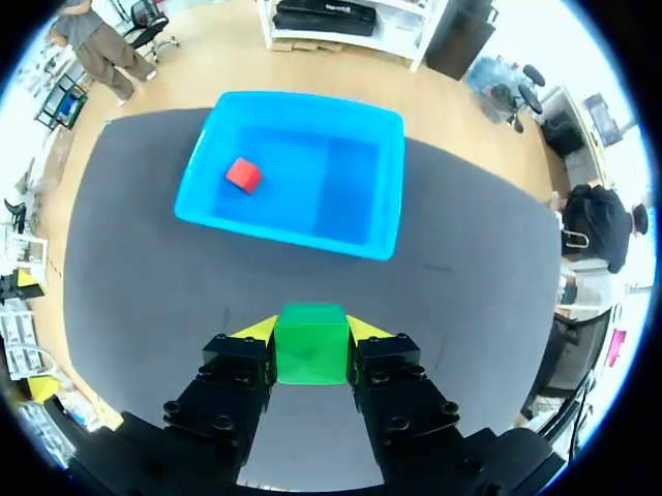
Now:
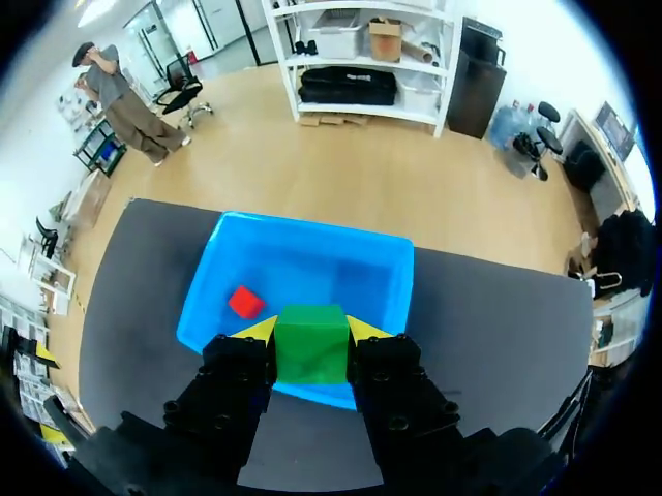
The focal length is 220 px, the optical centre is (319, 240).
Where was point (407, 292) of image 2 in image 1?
[401, 153]
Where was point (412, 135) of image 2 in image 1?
[387, 66]
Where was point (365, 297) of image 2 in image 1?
[358, 169]
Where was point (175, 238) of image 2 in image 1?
[160, 140]
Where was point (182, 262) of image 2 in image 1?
[169, 160]
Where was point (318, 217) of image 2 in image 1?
hidden
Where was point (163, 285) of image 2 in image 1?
[148, 187]
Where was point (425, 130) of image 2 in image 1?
[401, 63]
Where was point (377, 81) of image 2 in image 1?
[356, 13]
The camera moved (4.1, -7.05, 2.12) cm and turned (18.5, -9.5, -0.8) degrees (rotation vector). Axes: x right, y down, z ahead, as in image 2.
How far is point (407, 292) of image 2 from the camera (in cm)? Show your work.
Same point in image 1: (401, 153)
Lens distortion: too large to triangulate
Estimated depth ≈ 18.3 cm
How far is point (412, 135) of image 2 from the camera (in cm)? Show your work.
Same point in image 1: (387, 66)
Lens distortion: too large to triangulate
Estimated depth ≈ 134.3 cm
